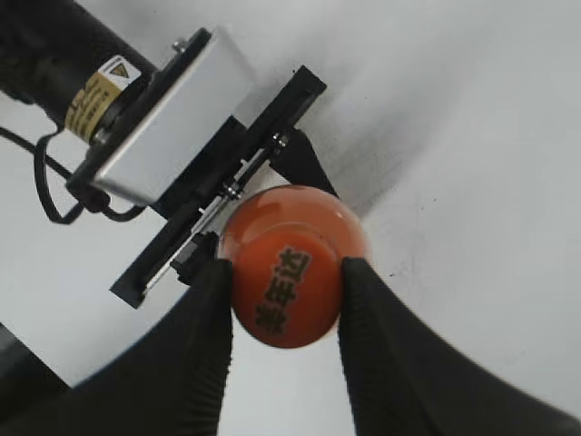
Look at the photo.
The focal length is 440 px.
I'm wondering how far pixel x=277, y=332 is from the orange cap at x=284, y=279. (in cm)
1.4
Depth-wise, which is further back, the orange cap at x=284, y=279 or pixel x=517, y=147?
pixel x=517, y=147
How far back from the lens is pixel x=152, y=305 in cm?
35.1
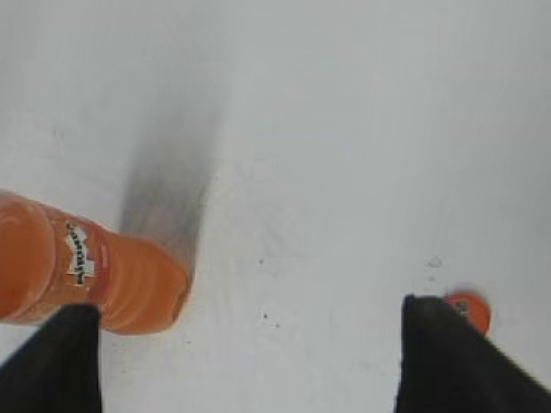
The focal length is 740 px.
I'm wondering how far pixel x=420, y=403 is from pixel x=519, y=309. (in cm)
35.8
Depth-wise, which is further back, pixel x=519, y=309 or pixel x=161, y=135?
pixel x=161, y=135
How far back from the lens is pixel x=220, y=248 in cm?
49.7
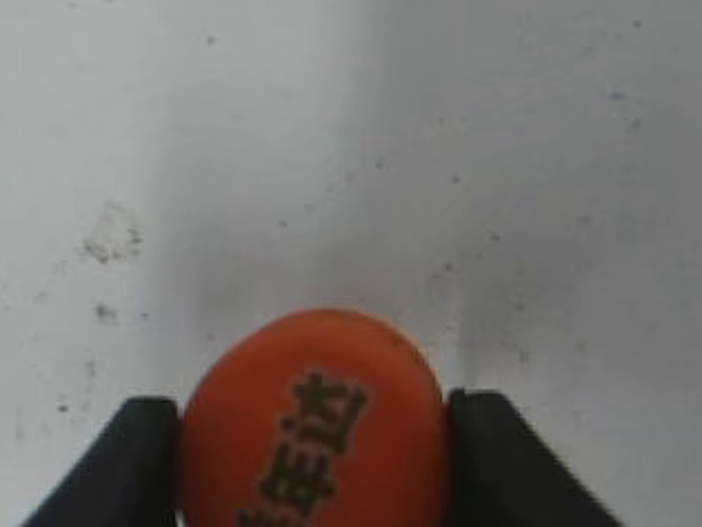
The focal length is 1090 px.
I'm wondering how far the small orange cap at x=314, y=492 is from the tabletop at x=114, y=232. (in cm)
5.4
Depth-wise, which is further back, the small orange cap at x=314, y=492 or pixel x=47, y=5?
pixel x=47, y=5
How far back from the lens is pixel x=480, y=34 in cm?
13.7
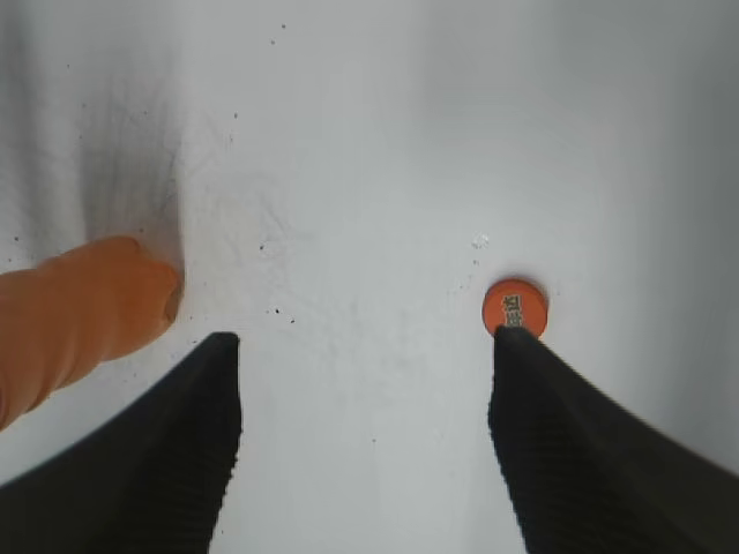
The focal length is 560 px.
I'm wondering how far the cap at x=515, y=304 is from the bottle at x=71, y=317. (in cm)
19.2
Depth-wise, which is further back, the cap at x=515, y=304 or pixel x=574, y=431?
cap at x=515, y=304
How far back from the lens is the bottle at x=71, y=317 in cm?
24.2
